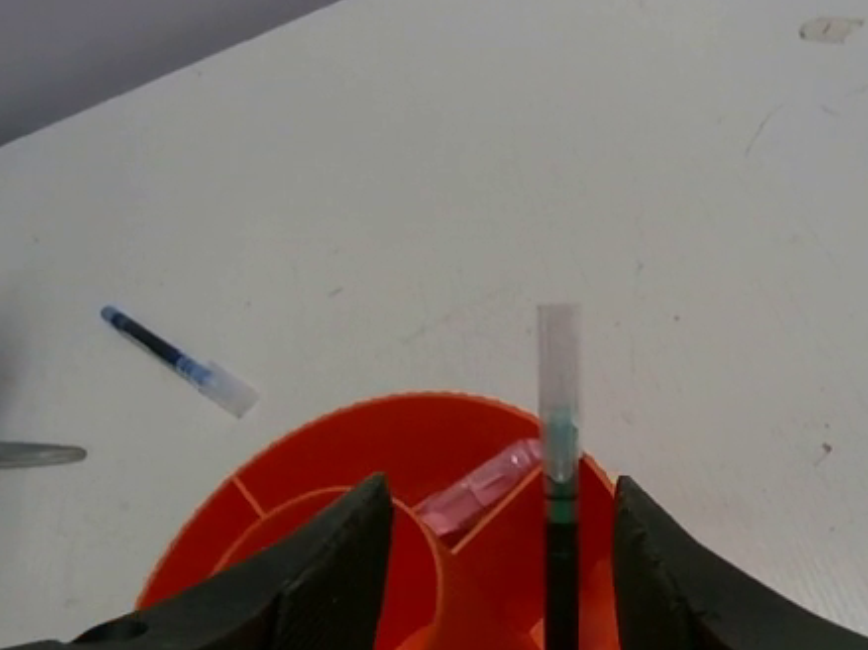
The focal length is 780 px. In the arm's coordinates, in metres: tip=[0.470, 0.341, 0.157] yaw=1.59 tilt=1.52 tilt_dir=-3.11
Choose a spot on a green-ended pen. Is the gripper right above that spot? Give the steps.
Green-ended pen: pixel (559, 318)
Going straight down, the gripper lands at: (544, 570)
Offset right in the picture ≈ -0.017 m
Offset up in the picture ≈ 0.169 m
Picture right, in the arm's axes = (cos(yaw), sin(yaw)) = (cos(1.59), sin(1.59)) = (-0.019, 1.000)
Picture up, in the arm's axes = (-sin(yaw), cos(yaw)) = (-1.000, -0.019)
Move = offset right × picture right + offset up × picture up = -0.017 × (-0.019, 1.000) + 0.169 × (-1.000, -0.019) = (-0.169, -0.020) m
Goal = tip + move = (0.470, 0.341) + (-0.169, -0.020) = (0.301, 0.321) m
Distance to move = √((-0.169)² + (-0.020)²) = 0.170 m
Lined up (within 0.02 m)? 0.170 ≥ 0.02, so no
